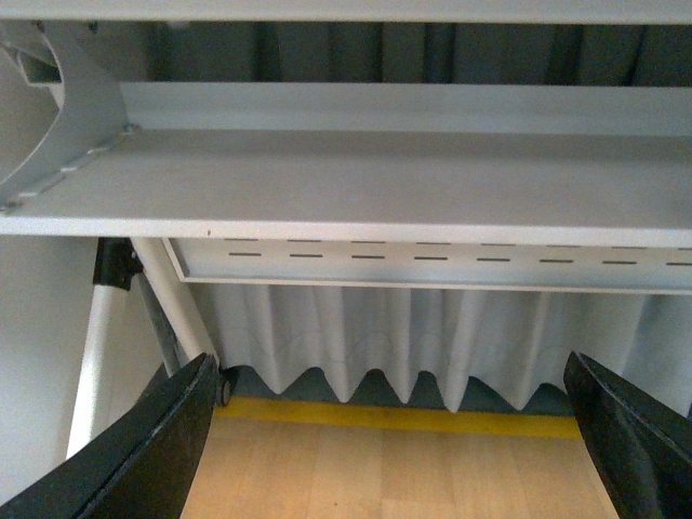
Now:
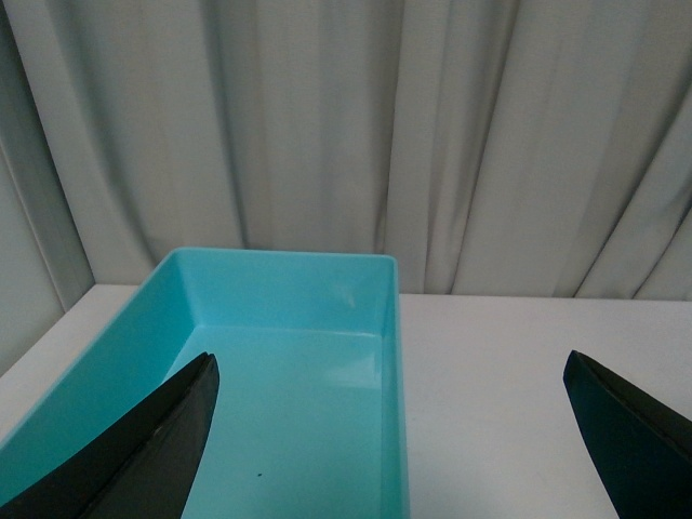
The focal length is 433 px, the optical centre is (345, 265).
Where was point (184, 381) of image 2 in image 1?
on the gripper
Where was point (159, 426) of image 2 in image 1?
on the gripper
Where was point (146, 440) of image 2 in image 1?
on the gripper
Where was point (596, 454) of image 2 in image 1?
on the gripper
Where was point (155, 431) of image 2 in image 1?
on the gripper
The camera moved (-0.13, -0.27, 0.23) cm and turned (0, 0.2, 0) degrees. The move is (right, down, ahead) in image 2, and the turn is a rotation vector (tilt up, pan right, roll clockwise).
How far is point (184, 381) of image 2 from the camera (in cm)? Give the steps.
In image 1: it moves with the camera, so can't triangulate
Depth ≈ 8.6 cm
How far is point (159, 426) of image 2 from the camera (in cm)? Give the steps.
In image 1: it moves with the camera, so can't triangulate
Depth ≈ 7.4 cm
